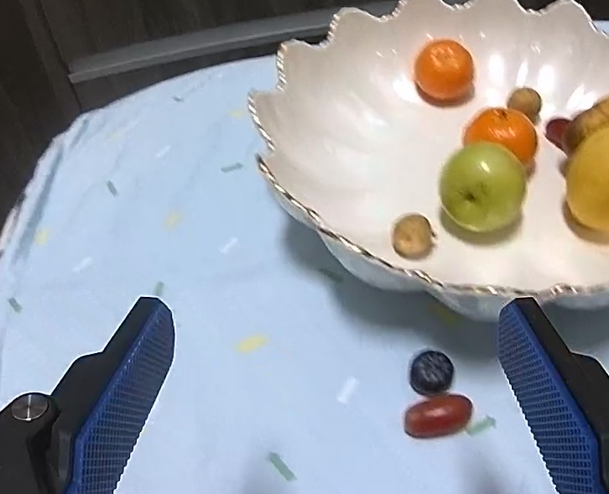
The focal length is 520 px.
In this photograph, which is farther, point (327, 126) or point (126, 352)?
point (327, 126)

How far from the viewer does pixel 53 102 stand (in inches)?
27.23

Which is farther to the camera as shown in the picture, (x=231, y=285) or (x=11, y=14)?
(x=11, y=14)

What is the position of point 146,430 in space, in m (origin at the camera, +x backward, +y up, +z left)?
(-0.231, -0.090, 0.076)

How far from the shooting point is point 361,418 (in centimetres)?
22.6

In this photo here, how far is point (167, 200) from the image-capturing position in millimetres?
338

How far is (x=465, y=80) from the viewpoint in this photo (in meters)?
0.34

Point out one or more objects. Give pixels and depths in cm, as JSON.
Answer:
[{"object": "blueberry", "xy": [432, 371], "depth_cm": 22.5}]

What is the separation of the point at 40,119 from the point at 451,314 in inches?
27.75

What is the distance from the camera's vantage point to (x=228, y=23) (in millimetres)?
629

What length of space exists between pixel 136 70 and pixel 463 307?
1.993 feet

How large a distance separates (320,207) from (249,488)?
144 millimetres

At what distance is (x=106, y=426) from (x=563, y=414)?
7.7 cm

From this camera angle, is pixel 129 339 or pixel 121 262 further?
pixel 121 262

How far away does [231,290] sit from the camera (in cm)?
28.3

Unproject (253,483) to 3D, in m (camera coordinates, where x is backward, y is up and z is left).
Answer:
(-0.210, -0.105, 0.023)

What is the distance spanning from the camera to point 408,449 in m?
0.21

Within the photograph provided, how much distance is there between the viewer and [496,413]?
0.21m
